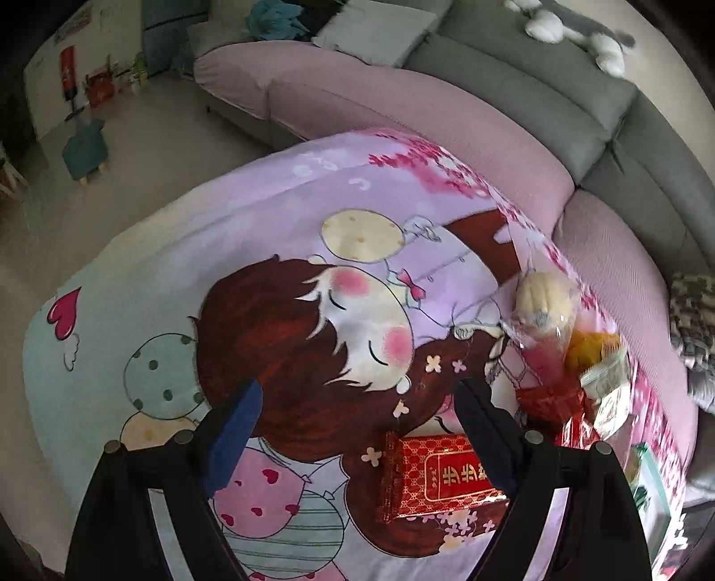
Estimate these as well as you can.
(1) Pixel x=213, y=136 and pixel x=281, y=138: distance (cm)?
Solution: 72cm
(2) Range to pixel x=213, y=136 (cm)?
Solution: 103cm
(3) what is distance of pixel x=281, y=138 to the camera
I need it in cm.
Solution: 65cm
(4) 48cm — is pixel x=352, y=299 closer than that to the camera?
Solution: Yes
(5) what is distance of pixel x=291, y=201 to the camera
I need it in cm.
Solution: 22cm
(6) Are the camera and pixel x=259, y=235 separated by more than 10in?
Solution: No
